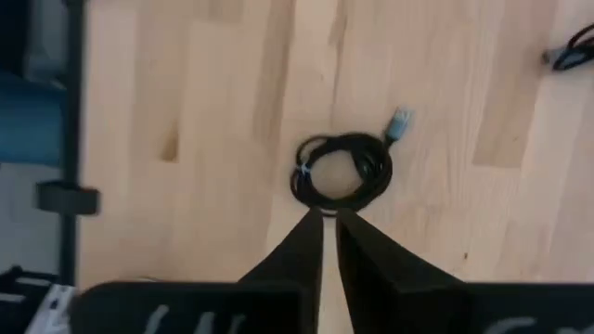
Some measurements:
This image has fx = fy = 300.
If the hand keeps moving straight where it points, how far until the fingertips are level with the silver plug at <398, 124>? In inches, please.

6.5 inches

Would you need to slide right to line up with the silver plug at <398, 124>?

yes

